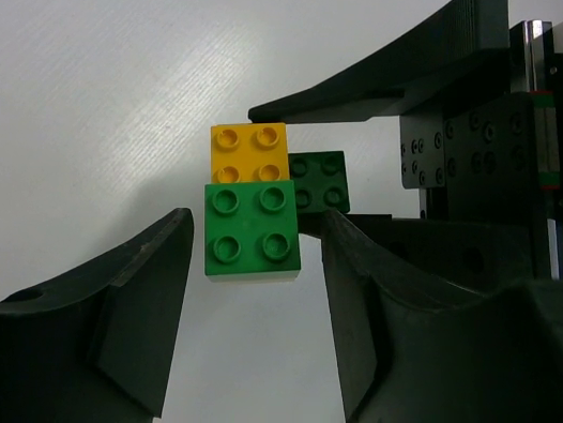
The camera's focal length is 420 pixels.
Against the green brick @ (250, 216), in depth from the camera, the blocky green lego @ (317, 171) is farther.
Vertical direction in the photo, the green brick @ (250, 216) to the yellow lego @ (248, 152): up.
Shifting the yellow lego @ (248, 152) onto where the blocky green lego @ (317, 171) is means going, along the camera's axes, 1.3 inches right, 0.3 inches down and 1.6 inches forward.
